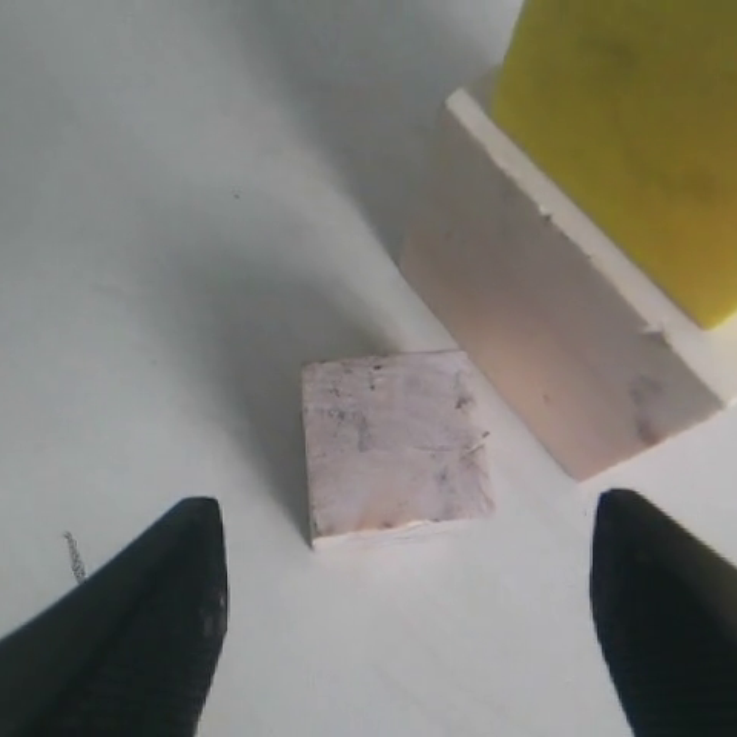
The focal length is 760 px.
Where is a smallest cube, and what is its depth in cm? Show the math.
Pixel: (396, 461)
Edges: (308, 455), (483, 438)
Span in the image = sqrt((483 - 308)^2 + (455 - 438)^2) = 176 px
Physical span ≈ 3.9 cm
Depth = focal length * physical span / span in the image = 760 * 3.9 / 176 = 16.8 cm
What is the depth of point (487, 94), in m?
0.153
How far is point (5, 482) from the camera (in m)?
0.193
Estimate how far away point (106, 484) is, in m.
0.196
